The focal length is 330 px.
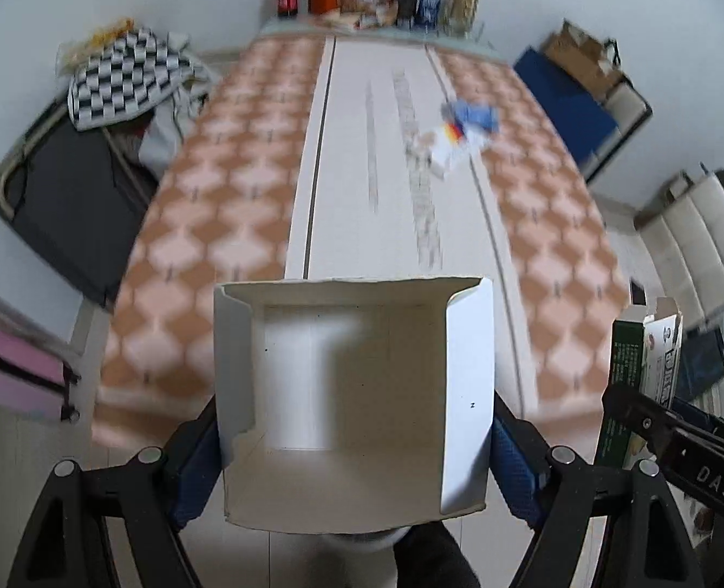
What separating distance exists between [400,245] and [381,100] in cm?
32.8

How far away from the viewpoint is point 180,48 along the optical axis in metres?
0.861

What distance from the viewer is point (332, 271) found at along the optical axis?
14.18 inches

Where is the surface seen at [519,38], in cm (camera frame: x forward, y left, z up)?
(90.1, -61.7, 99.7)

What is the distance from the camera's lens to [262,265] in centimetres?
35.4

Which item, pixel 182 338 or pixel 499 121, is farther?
pixel 499 121

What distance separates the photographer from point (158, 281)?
333 millimetres

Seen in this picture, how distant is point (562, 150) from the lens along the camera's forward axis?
0.541 m

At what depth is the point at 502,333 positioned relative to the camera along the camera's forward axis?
34.4 centimetres

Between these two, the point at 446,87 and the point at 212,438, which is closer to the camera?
the point at 212,438

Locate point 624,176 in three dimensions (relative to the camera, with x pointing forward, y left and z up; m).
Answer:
(1.376, -1.505, 0.675)

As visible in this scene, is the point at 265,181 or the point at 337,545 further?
the point at 337,545

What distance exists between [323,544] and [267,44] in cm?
135.4

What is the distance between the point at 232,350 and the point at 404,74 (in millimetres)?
717

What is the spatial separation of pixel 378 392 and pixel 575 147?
1.236 metres

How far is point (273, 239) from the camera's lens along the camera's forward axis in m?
0.370

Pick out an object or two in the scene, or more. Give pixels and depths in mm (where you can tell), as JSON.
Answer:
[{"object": "long checkered rug", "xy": [222, 231], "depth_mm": 370}, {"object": "pink suitcase", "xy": [11, 372]}, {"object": "cluttered shelf", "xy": [373, 25], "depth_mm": 776}]

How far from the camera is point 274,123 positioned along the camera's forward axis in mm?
474
